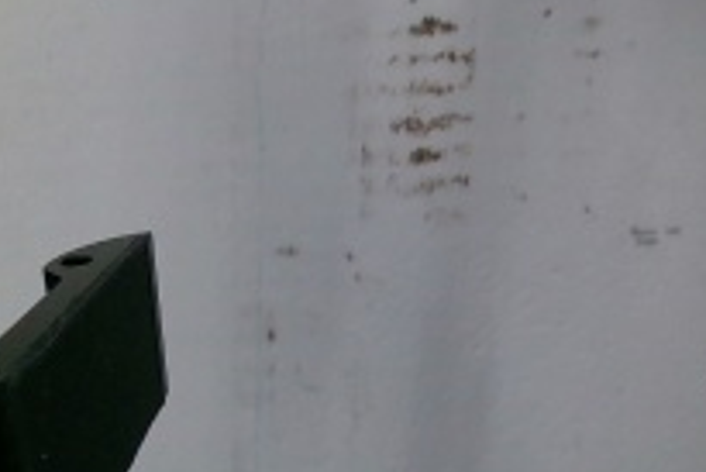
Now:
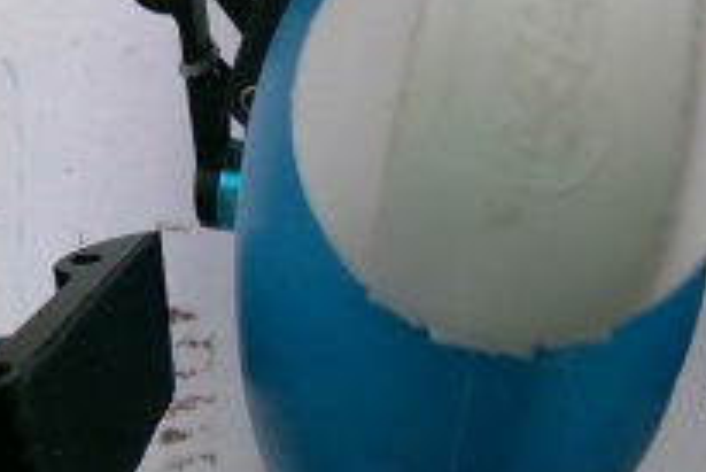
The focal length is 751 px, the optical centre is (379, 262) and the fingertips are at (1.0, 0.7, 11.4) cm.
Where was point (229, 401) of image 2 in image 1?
[488, 120]
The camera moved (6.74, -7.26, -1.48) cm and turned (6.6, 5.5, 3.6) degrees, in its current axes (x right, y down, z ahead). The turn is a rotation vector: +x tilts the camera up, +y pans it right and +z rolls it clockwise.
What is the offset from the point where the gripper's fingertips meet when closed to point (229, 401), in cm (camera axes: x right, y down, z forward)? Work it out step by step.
In image 1: (488, 120)
Lens distortion: small
With the camera's turn undone = (488, 120) rotated by (-6.6, -5.5, -3.6) degrees = (408, 205)
Shift in y = 205 - 401 = -196 px
Pixels from centre = 205 - 262 = -57 px
Depth = (focal length · move down - pixels from centre · move ahead) / shift = (751 · (-7.26) - (-57) · (-1.48)) / (-196) = (-5452.26 - 84.36) / (-196) = -5536.62 / (-196) = 28.2 cm
Right of the camera = (x - centre x) · depth / focal length = (229 - 379) · 28.2 / 751 = -5.6 cm
Down from the camera = (y - centre y) · depth / focal length = (401 - 262) · 28.2 / 751 = 5.2 cm
From the fingertips = (right, down, depth) - fingertips = (-5.6, 5.2, 28.2) - (1.0, 0.7, 11.4) = (-6.6, 4.5, 16.8) cm
Between the fingers? no
